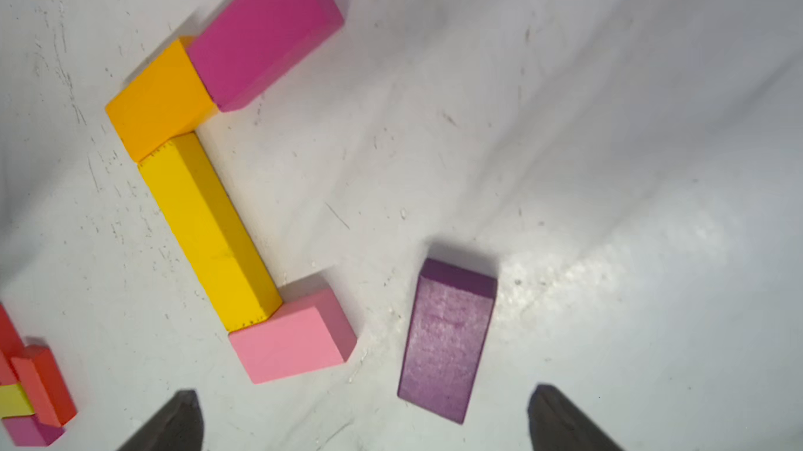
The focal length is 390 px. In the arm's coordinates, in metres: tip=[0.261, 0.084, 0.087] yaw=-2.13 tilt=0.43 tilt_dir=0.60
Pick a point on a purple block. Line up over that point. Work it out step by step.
Purple block: at (455, 293)
Where the gripper would land: (427, 282)
Gap right in the picture: about 0.011 m
Gap up in the picture: about -0.003 m
Picture right, in the arm's axes = (cos(yaw), sin(yaw)) = (cos(-2.13), sin(-2.13)) = (-0.531, -0.848)
Picture up, in the arm's axes = (-sin(yaw), cos(yaw)) = (0.848, -0.531)
Move = gap right * picture right + gap up * picture up = 0.011 * (-0.531, -0.848) + (-0.003) * (0.848, -0.531) = (-0.008, -0.008) m
Target = tip + move = (0.261, 0.084) + (-0.008, -0.008) = (0.253, 0.076) m
Distance to move = sqrt((-0.008)^2 + (-0.008)^2) = 0.011 m
Lined up before the move (within 0.02 m)? 0.011 < 0.02, so yes
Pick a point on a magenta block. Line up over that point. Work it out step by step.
Magenta block: at (280, 19)
Where the gripper would land: (427, 282)
Gap right in the picture: about -0.057 m
Gap up in the picture: about 0.088 m
Picture right, in the arm's axes = (cos(yaw), sin(yaw)) = (cos(-2.13), sin(-2.13)) = (-0.531, -0.848)
Picture up, in the arm's axes = (-sin(yaw), cos(yaw)) = (0.848, -0.531)
Move = gap right * picture right + gap up * picture up = -0.057 * (-0.531, -0.848) + 0.088 * (0.848, -0.531) = (0.105, 0.002) m
Target = tip + move = (0.261, 0.084) + (0.105, 0.002) = (0.366, 0.086) m
Distance to move = sqrt(0.105^2 + 0.002^2) = 0.105 m
Lined up before the move (within 0.02 m)? 0.105 >= 0.02, so no
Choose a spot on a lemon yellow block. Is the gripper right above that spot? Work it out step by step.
Lemon yellow block: at (178, 172)
Where the gripper would land: (427, 282)
Gap right in the picture: about -0.116 m
Gap up in the picture: about 0.027 m
Picture right, in the arm's axes = (cos(yaw), sin(yaw)) = (cos(-2.13), sin(-2.13)) = (-0.531, -0.848)
Picture up, in the arm's axes = (-sin(yaw), cos(yaw)) = (0.848, -0.531)
Move = gap right * picture right + gap up * picture up = -0.116 * (-0.531, -0.848) + 0.027 * (0.848, -0.531) = (0.084, 0.084) m
Target = tip + move = (0.261, 0.084) + (0.084, 0.084) = (0.345, 0.168) m
Distance to move = sqrt(0.084^2 + 0.084^2) = 0.119 m
Lined up (within 0.02 m)? 0.119 >= 0.02, so no
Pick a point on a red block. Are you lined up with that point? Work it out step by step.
Red block: at (41, 379)
Where the gripper would land: (427, 282)
Gap right in the picture: about -0.291 m
Gap up in the picture: about -0.147 m
Picture right, in the arm's axes = (cos(yaw), sin(yaw)) = (cos(-2.13), sin(-2.13)) = (-0.531, -0.848)
Picture up, in the arm's axes = (-sin(yaw), cos(yaw)) = (0.848, -0.531)
Move = gap right * picture right + gap up * picture up = -0.291 * (-0.531, -0.848) + (-0.147) * (0.848, -0.531) = (0.030, 0.325) m
Target = tip + move = (0.261, 0.084) + (0.030, 0.325) = (0.291, 0.409) m
Distance to move = sqrt(0.030^2 + 0.325^2) = 0.326 m
Lined up (within 0.02 m)? 0.326 >= 0.02, so no
